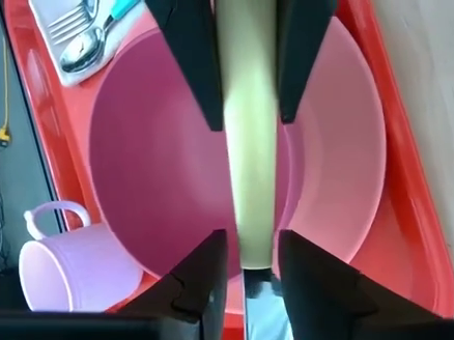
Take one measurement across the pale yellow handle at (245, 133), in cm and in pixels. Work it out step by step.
Actual size ≈ 1.6 cm
Edge pixels: (226, 134), (276, 133)
Size in the image = √((276 - 226)² + (134 - 133)²) = 50 px
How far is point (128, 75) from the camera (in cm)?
21.3
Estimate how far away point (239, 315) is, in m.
0.28
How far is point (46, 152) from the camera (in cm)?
38.9
